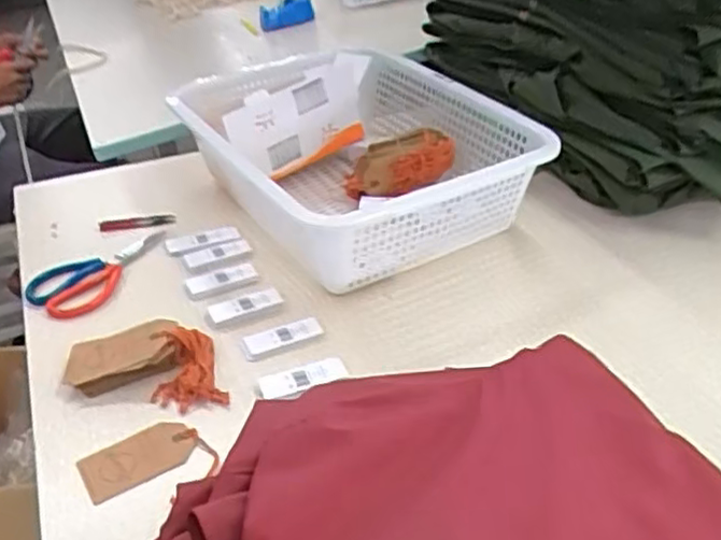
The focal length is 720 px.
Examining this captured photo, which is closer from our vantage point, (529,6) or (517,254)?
(517,254)

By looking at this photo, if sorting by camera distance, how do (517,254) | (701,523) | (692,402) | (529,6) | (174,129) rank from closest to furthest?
(701,523)
(692,402)
(517,254)
(529,6)
(174,129)

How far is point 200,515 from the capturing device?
0.463 m

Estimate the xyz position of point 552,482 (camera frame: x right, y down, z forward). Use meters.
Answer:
(0.124, 0.137, 0.464)

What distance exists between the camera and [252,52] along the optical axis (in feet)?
5.109

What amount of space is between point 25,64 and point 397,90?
862 millimetres

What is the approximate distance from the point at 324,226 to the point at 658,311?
382 mm

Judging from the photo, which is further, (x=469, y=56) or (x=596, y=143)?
(x=469, y=56)

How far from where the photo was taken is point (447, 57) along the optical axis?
45.84 inches

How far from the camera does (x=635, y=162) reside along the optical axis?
35.91 inches

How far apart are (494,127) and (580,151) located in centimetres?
12.2

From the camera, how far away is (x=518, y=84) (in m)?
1.039

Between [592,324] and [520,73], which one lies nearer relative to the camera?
[592,324]

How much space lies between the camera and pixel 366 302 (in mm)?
835

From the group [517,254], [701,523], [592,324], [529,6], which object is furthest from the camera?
[529,6]

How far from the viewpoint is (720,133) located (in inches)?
34.52

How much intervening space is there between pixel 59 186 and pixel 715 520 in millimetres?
925

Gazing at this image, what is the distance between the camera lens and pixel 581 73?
1.000 m

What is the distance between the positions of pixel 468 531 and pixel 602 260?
1.700ft

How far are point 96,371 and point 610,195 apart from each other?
0.676 metres

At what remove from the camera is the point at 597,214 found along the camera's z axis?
0.959 m

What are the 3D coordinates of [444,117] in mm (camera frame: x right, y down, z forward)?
(118, -214, 1006)

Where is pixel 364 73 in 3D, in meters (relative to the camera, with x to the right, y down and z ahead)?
(0.005, -0.277, 1.011)
